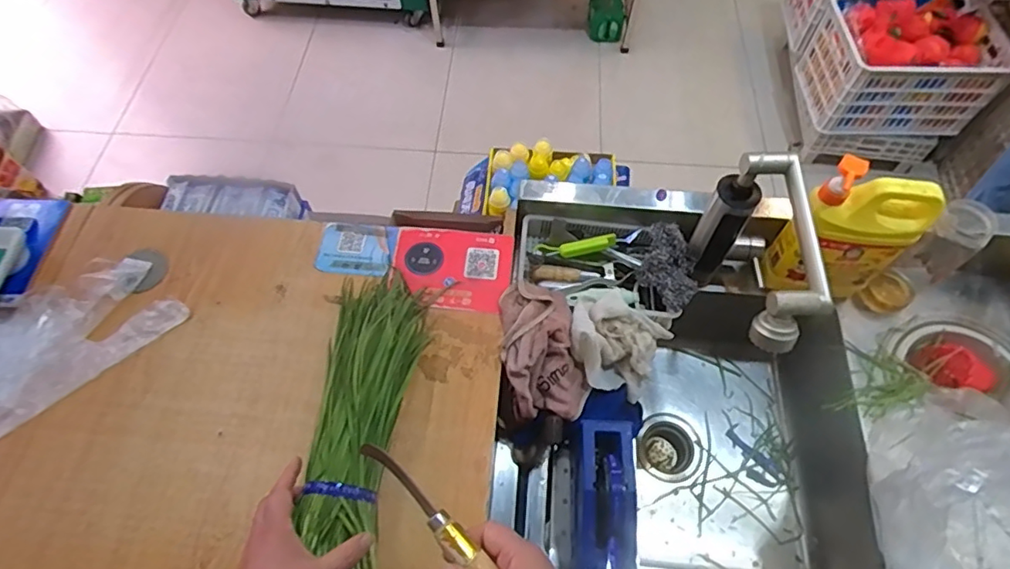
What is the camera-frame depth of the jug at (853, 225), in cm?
75.6
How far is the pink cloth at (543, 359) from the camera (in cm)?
69.4
